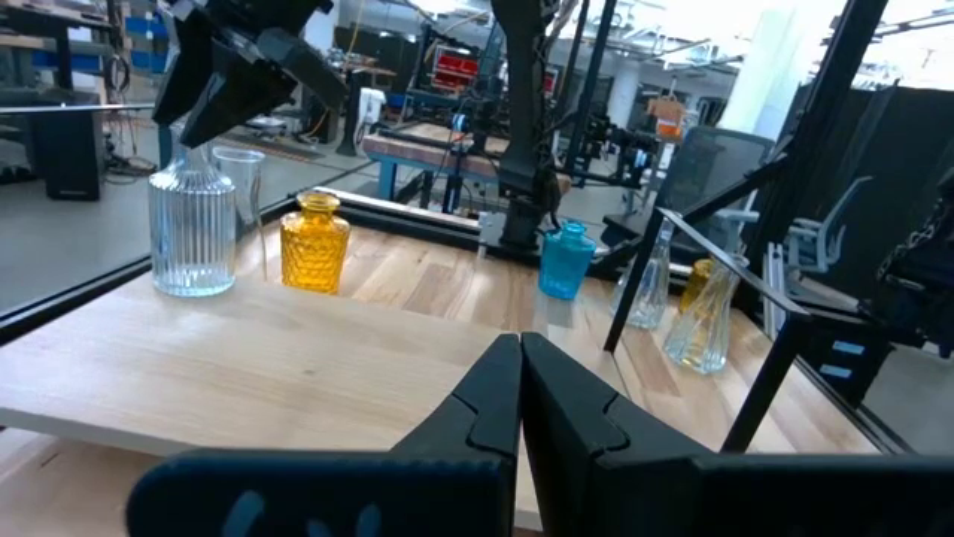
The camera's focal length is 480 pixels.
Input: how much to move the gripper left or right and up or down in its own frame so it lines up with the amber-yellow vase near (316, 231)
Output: left 0.182 metres, down 0.077 metres
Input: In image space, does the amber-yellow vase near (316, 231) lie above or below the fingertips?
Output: above
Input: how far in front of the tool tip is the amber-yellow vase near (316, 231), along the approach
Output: approx. 0.392 metres
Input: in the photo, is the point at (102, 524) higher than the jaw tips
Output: no
